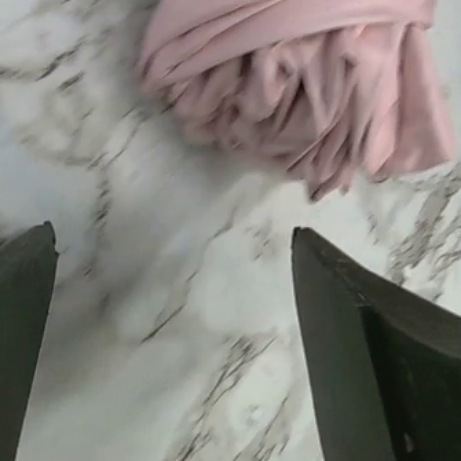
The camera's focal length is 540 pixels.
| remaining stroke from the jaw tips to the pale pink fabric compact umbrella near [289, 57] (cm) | 2.2 |
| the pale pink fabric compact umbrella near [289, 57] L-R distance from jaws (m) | 0.028 to the right |
